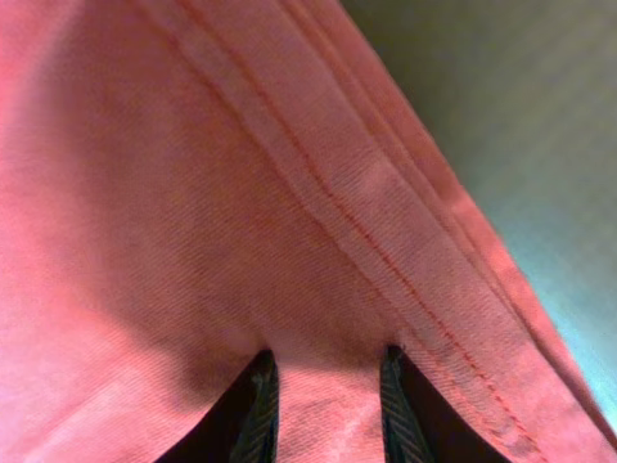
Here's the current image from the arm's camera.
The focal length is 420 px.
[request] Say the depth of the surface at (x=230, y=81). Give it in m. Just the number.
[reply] 0.078
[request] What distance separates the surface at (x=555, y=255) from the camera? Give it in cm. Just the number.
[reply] 8.3
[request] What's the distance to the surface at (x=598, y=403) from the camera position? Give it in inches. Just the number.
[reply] 3.6
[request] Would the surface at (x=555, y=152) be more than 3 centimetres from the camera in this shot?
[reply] Yes
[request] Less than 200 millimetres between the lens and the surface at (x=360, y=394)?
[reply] Yes
